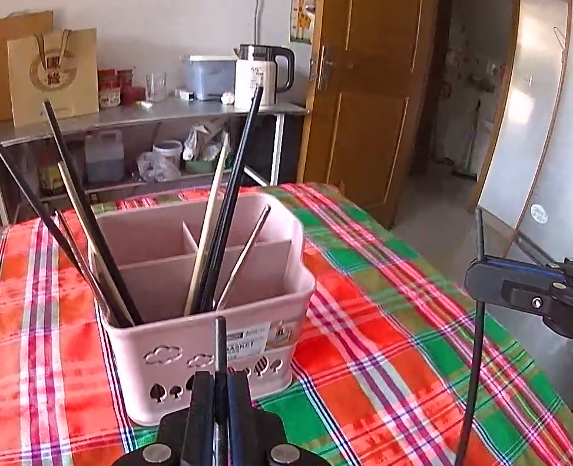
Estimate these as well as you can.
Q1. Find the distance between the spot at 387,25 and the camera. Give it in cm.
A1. 138.2 cm

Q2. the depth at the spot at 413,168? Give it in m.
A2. 3.258 m

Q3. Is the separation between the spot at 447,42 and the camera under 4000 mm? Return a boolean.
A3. true

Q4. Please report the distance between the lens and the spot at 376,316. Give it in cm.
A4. 39.7 cm

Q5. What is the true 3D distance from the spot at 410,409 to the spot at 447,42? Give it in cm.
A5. 348.8 cm

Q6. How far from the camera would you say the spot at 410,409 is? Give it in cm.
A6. 29.1 cm

